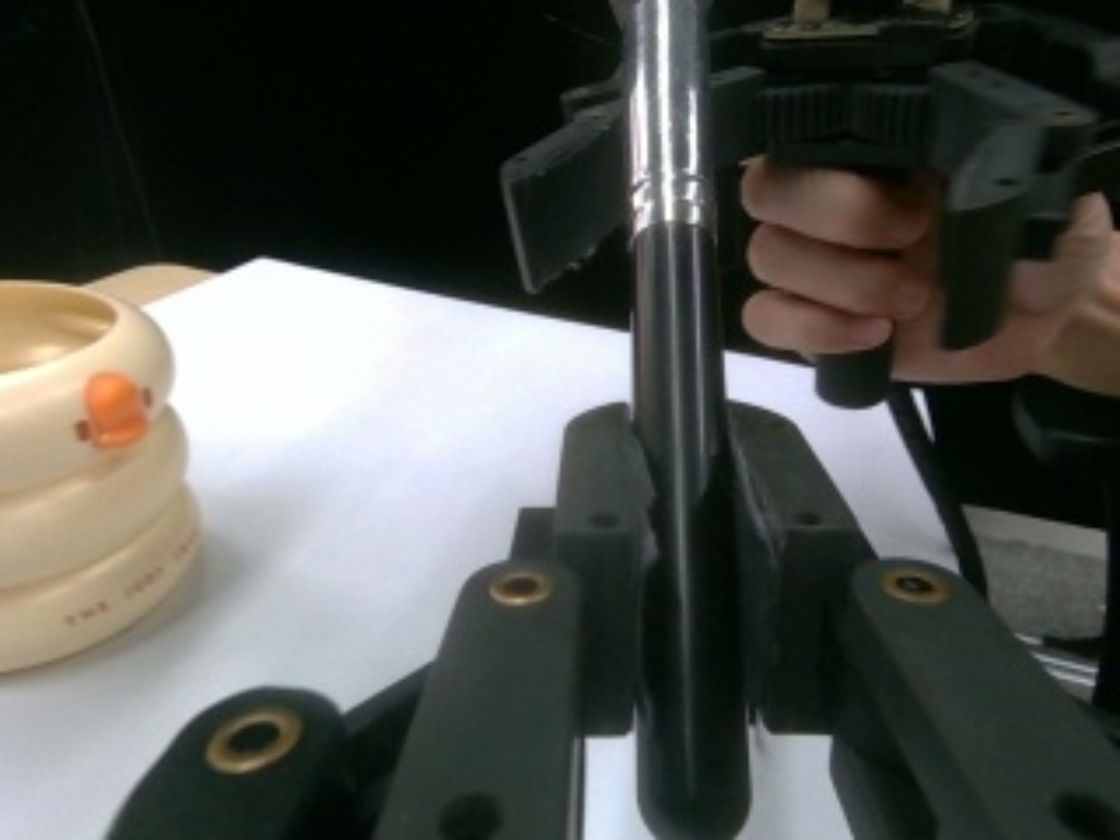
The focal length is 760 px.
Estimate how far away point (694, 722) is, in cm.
7.9
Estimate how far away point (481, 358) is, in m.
0.48
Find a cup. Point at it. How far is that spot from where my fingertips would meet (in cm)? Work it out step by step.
Where the fingertips would meet: at (667, 471), depth: about 11.4 cm
Cup: at (26, 498), depth: about 21.3 cm
Forward = object depth - fingertip depth = 21.3 - 11.4 = 9.9 cm
Right of the fingertips: about -17.3 cm
Down from the fingertips: about 1.5 cm
Total distance = sqrt(forward^2 + right^2 + down^2) = sqrt(9.9^2 + (-17.3)^2 + 1.5^2) = 20.0 cm
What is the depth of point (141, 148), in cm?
122.9
